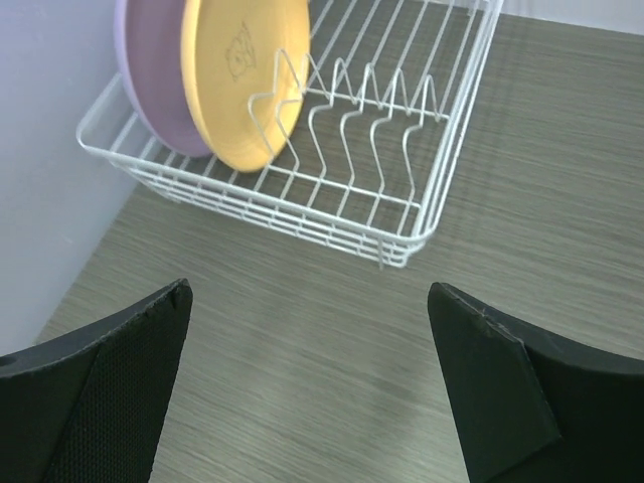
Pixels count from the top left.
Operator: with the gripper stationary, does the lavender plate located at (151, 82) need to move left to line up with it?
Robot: No
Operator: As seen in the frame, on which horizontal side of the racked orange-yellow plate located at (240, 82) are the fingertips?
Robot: right
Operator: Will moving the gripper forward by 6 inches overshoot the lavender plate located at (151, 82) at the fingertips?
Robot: No
